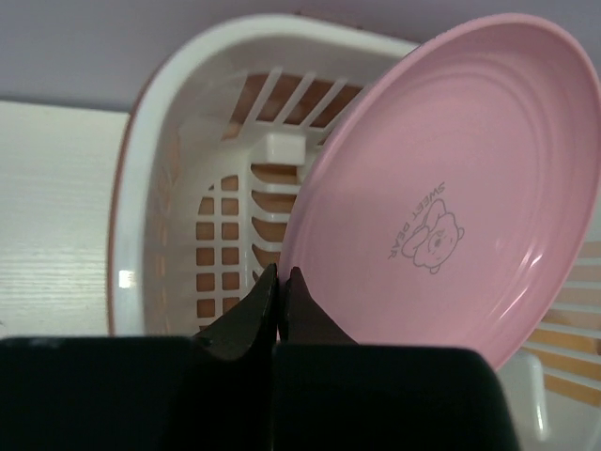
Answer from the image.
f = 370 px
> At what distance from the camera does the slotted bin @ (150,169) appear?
About 0.168 meters
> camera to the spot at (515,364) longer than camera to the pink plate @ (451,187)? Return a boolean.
True
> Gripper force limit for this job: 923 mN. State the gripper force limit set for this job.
The gripper force limit is 923 mN.
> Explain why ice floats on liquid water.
Ice floats because it is less dense than liquid water.
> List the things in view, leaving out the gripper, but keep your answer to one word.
plate, basket
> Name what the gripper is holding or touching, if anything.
a pink plate
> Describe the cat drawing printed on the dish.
The drawing on the dish is of a bear, not a cat.
